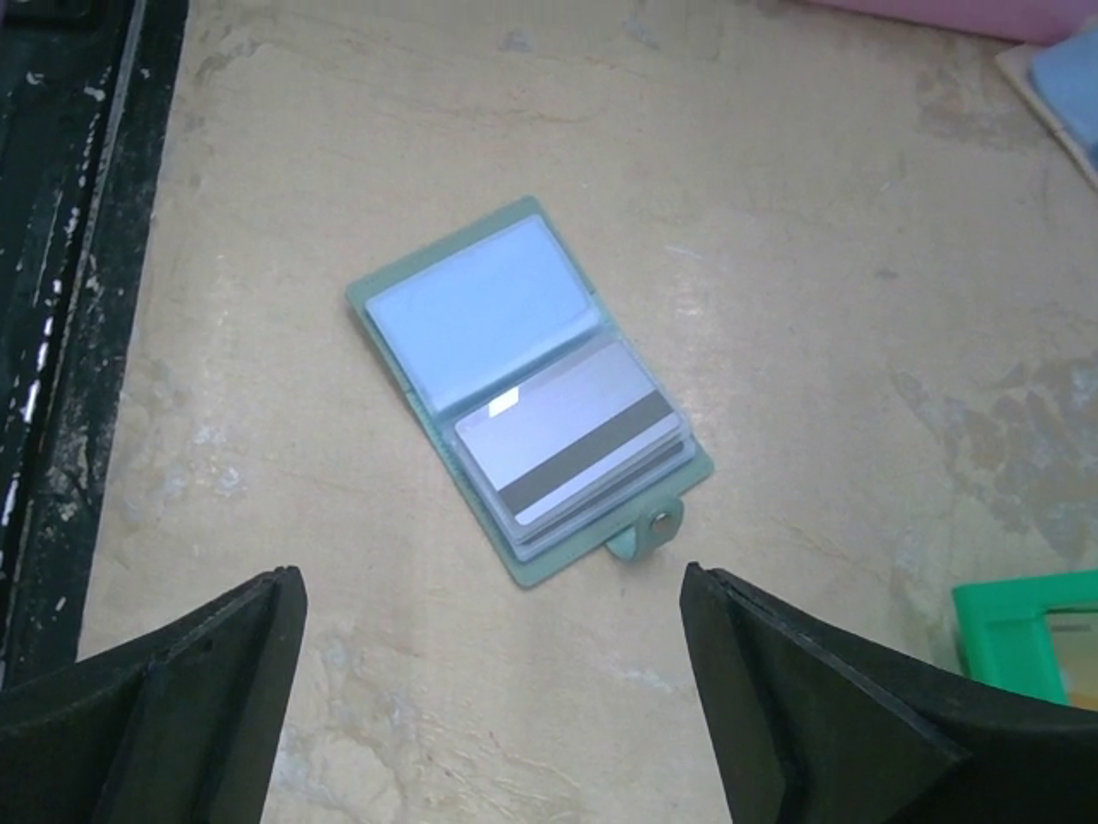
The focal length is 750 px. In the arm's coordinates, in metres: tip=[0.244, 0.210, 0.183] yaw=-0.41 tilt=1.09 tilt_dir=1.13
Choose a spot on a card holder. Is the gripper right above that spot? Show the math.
Card holder: at (553, 424)
Spot straight below the gripper: (467, 651)
Gap right in the picture ~ 0.035 m
Gap up in the picture ~ 0.094 m
Picture right, in the arm's axes = (cos(yaw), sin(yaw)) = (cos(-0.41), sin(-0.41)) = (0.917, -0.399)
Picture up, in the arm's axes = (-sin(yaw), cos(yaw)) = (0.399, 0.917)
Move = gap right * picture right + gap up * picture up = 0.035 * (0.917, -0.399) + 0.094 * (0.399, 0.917) = (0.070, 0.072) m
Target = tip + move = (0.244, 0.210) + (0.070, 0.072) = (0.314, 0.282) m
Distance to move = sqrt(0.070**2 + 0.072**2) = 0.100 m
Lined up (within 0.02 m)? 0.100 >= 0.02, so no
